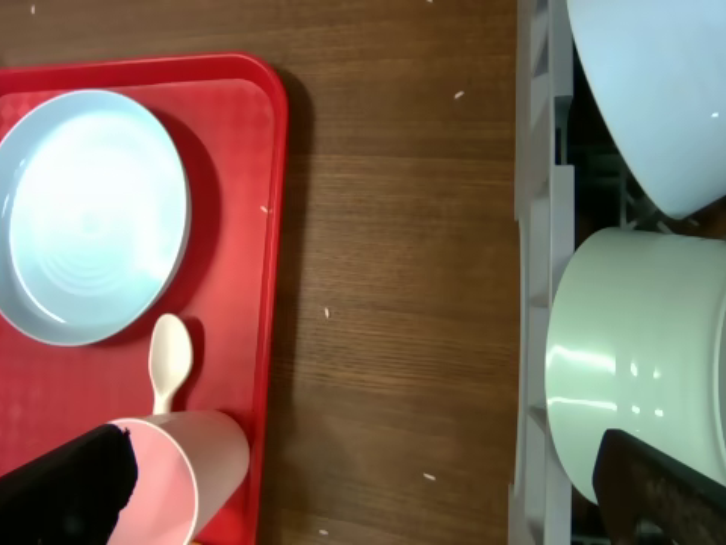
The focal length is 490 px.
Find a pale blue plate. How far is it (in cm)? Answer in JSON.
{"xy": [80, 232], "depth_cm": 36.8}
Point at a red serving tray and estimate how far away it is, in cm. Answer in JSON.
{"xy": [12, 394], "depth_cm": 37.2}
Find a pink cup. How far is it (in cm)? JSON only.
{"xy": [191, 447], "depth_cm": 25.2}
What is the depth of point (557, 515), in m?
0.185
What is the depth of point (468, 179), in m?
0.305
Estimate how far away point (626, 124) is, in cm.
17.3
